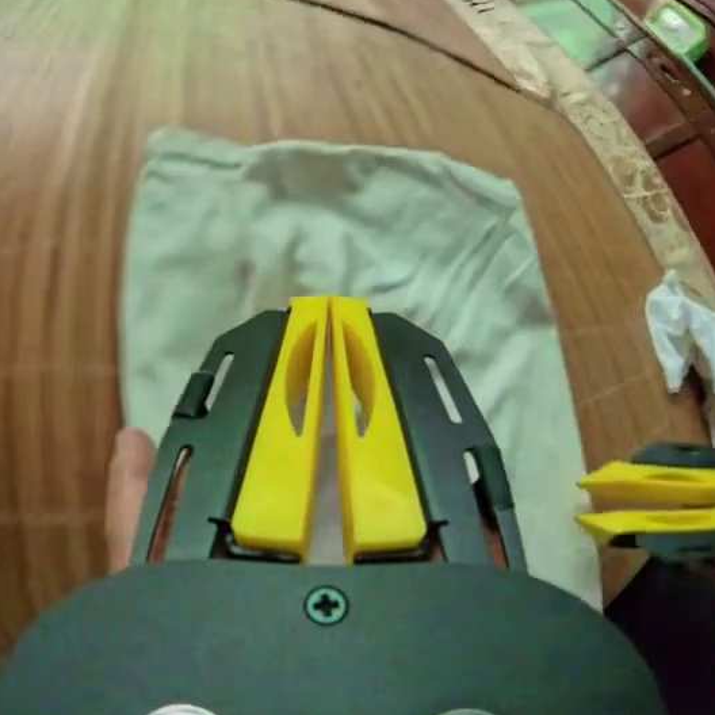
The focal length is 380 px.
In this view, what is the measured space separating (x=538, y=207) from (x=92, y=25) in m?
0.59

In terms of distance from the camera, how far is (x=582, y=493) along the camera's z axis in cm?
30.0

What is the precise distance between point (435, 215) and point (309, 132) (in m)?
0.14

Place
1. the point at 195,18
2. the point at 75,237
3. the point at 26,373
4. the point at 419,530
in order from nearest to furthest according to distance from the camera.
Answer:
the point at 419,530
the point at 26,373
the point at 75,237
the point at 195,18

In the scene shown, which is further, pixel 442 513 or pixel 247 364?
pixel 247 364

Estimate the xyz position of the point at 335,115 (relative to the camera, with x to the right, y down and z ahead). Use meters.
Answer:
(-0.020, -0.242, 0.334)

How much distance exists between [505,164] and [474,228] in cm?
23.7

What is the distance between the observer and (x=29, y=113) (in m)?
0.18

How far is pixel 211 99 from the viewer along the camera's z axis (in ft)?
0.88

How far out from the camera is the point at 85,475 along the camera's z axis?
15.0 cm

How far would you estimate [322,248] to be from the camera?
23.7cm

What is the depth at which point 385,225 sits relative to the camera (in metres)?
0.28

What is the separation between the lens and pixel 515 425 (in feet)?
0.93

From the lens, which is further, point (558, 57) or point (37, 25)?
point (558, 57)

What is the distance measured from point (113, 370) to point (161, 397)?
0.105ft

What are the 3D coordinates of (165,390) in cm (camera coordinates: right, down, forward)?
(-9.4, 1.8, 17.4)

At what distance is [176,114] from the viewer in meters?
0.24

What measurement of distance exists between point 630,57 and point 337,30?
1090 mm

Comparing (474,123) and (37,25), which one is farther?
(474,123)

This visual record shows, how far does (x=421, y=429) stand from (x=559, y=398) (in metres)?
0.29

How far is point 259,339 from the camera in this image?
0.10 metres

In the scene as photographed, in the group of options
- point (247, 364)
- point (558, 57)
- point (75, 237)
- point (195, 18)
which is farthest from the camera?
point (558, 57)

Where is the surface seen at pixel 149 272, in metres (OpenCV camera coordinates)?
(-0.116, -0.045, 0.189)
